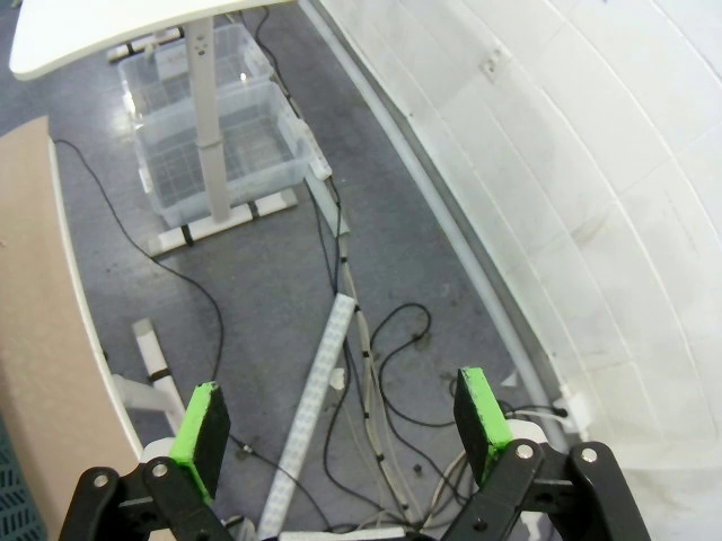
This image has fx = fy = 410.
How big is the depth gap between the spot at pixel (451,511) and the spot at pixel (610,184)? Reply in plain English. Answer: Roughly 30.5 centimeters.
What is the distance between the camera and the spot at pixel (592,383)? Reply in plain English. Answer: Approximately 110.1 centimeters.
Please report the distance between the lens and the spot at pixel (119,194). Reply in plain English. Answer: About 122.4 centimeters from the camera.
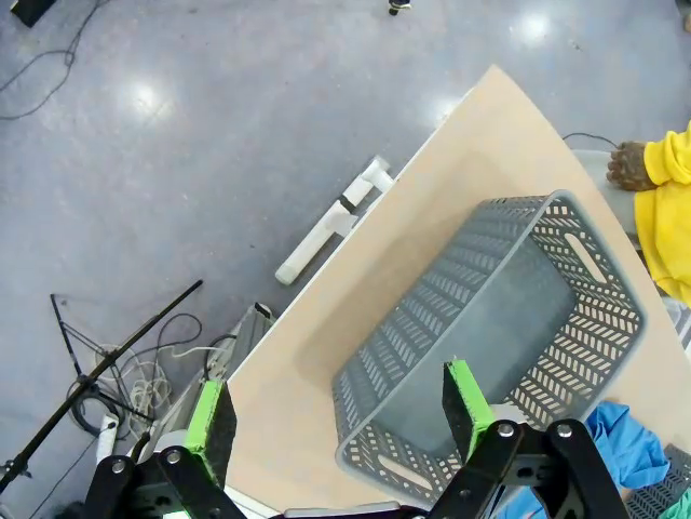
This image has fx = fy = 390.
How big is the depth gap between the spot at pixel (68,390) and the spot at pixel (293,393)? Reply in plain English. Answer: Roughly 80.4 centimeters.
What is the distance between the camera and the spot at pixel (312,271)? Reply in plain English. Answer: Approximately 127.8 centimeters.
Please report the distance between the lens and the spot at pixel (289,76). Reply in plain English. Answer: About 115.6 centimeters from the camera.
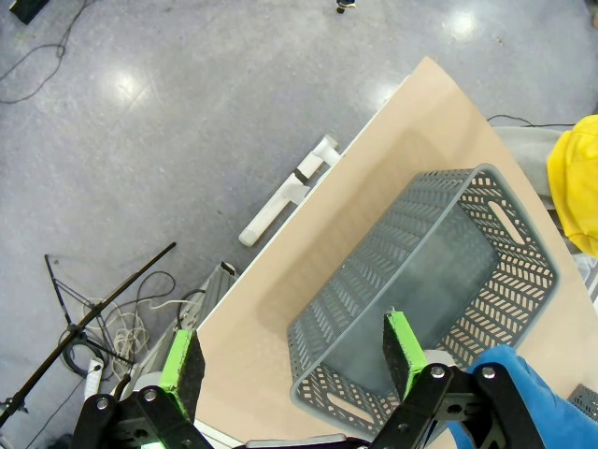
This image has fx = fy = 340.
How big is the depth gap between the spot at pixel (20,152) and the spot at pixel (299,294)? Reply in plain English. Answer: Roughly 62.6 centimeters.
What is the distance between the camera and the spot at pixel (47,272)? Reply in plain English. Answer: Approximately 116.2 centimeters.
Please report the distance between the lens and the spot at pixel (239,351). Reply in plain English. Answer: About 41.6 centimeters from the camera.
